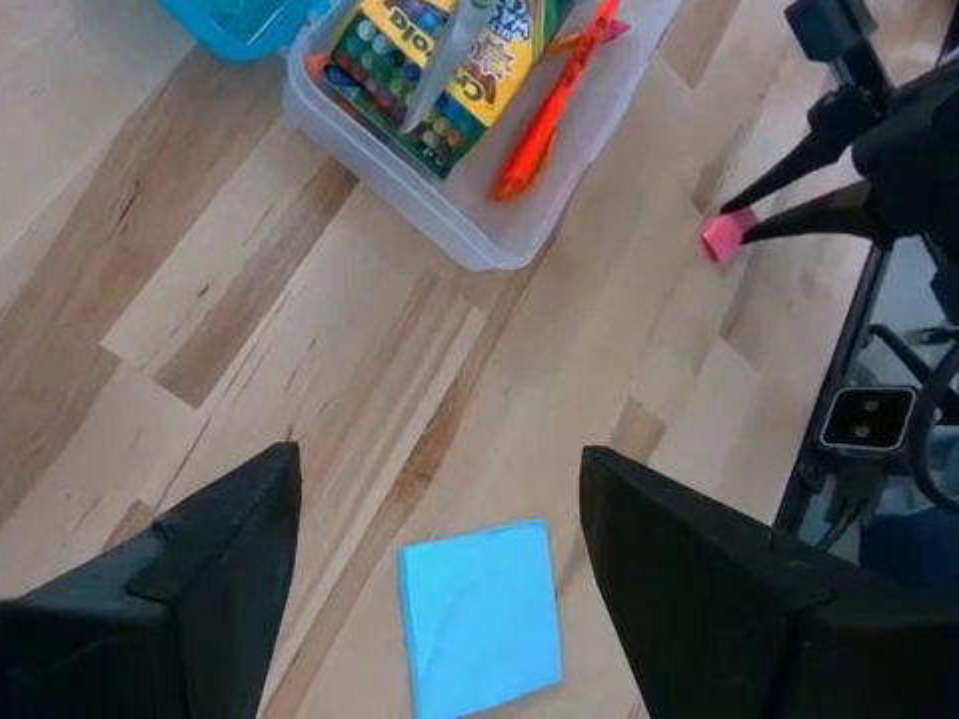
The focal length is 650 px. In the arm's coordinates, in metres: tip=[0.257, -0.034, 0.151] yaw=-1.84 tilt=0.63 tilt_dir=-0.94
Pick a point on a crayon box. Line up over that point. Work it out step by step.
Crayon box: pixel (500, 72)
Spot straight below the gripper: (249, 464)
Error right in the image ≈ 0.094 m
Error up in the image ≈ 0.166 m
Image right, in the arm's axes = (cos(yaw), sin(yaw)) = (cos(-1.84), sin(-1.84)) = (-0.266, -0.964)
Image up, in the arm's axes = (-sin(yaw), cos(yaw)) = (0.964, -0.266)
Move = error right × image right + error up × image up = 0.094 × (-0.266, -0.964) + 0.166 × (0.964, -0.266) = (0.135, -0.135) m
Target = tip + move = (0.257, -0.034) + (0.135, -0.135) = (0.392, -0.169) m
Length of the move = √(0.135² + (-0.135)²) = 0.191 m
Already lined up (within 0.02 m)? 0.191 ≥ 0.02, so no
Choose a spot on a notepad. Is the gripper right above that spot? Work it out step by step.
Notepad: pixel (484, 614)
Spot straight below the gripper: (249, 464)
Error right in the image ≈ 0.108 m
Error up in the image ≈ -0.069 m
Image right, in the arm's axes = (cos(yaw), sin(yaw)) = (cos(-1.84), sin(-1.84)) = (-0.266, -0.964)
Image up, in the arm's axes = (-sin(yaw), cos(yaw)) = (0.964, -0.266)
Move = error right × image right + error up × image up = 0.108 × (-0.266, -0.964) + (-0.069) × (0.964, -0.266) = (-0.095, -0.086) m
Target = tip + move = (0.257, -0.034) + (-0.095, -0.086) = (0.162, -0.120) m
Length of the move = √((-0.095)² + (-0.086)²) = 0.128 m
Lined up (within 0.02 m)? 0.128 ≥ 0.02, so no
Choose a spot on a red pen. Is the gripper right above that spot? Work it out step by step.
Red pen: pixel (552, 110)
Spot straight below the gripper: (249, 464)
Error right in the image ≈ 0.141 m
Error up in the image ≈ 0.172 m
Image right, in the arm's axes = (cos(yaw), sin(yaw)) = (cos(-1.84), sin(-1.84)) = (-0.266, -0.964)
Image up, in the arm's axes = (-sin(yaw), cos(yaw)) = (0.964, -0.266)
Move = error right × image right + error up × image up = 0.141 × (-0.266, -0.964) + 0.172 × (0.964, -0.266) = (0.128, -0.182) m
Target = tip + move = (0.257, -0.034) + (0.128, -0.182) = (0.385, -0.216) m
Length of the move = √(0.128² + (-0.182)²) = 0.223 m
Lined up (within 0.02 m)? 0.223 ≥ 0.02, so no
